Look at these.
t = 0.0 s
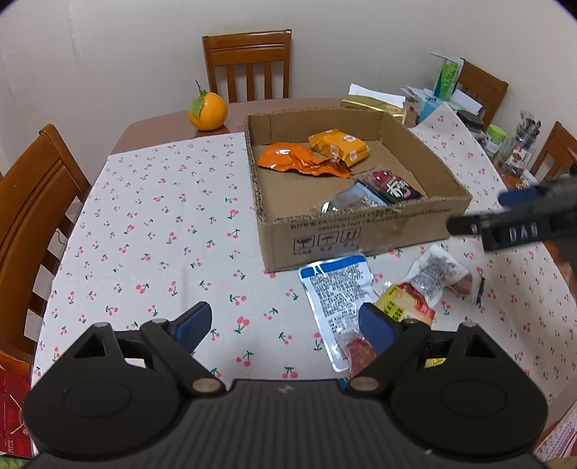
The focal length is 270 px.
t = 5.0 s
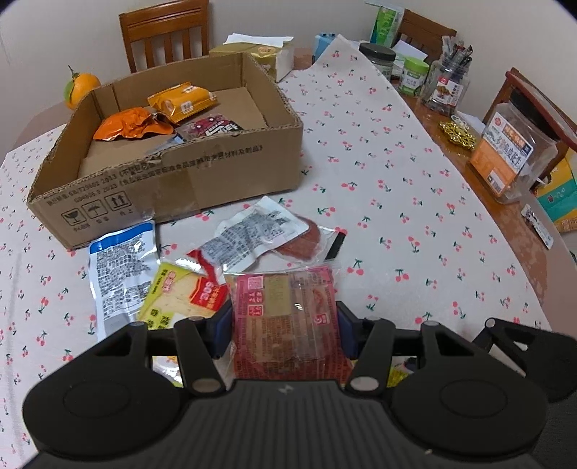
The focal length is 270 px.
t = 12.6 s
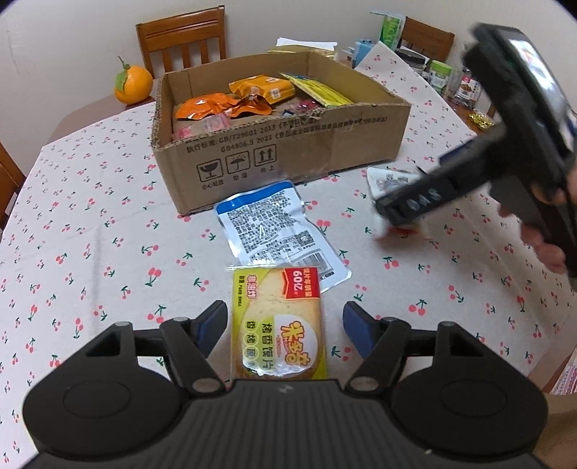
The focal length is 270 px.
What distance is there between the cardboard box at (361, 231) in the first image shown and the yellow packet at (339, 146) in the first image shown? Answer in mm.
approx 176 millimetres
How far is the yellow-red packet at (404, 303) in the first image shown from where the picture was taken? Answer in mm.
It's roughly 232 millimetres from the lens.
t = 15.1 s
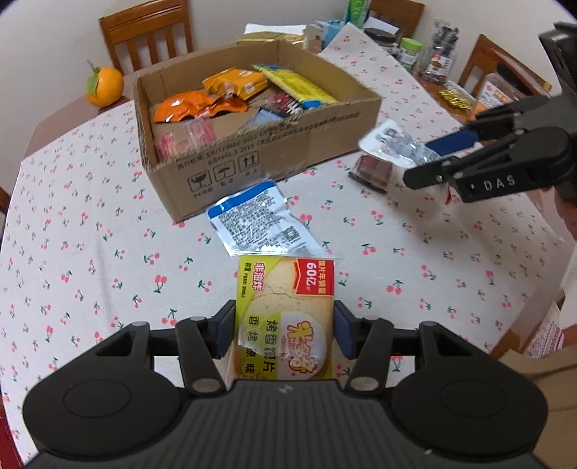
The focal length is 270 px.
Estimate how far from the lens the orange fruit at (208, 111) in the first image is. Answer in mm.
About 453 millimetres from the camera.
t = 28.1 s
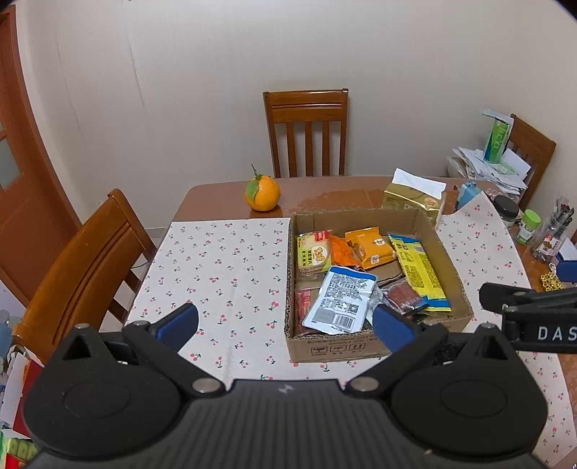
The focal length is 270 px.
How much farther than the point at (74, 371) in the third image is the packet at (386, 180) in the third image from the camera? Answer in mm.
It's 211 millimetres farther away.
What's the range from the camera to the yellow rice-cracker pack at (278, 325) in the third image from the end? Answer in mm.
Estimated at 139 millimetres.
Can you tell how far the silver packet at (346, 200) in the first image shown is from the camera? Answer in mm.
Looks like 316 millimetres.
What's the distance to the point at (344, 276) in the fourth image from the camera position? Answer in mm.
I'd say 231 millimetres.
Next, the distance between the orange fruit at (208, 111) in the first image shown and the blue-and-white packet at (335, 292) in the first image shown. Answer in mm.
About 406 millimetres, straight-line.
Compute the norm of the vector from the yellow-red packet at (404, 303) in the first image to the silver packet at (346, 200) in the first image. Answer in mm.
Best guess: 142 millimetres.
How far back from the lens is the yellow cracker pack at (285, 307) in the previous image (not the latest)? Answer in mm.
It's about 139 millimetres away.
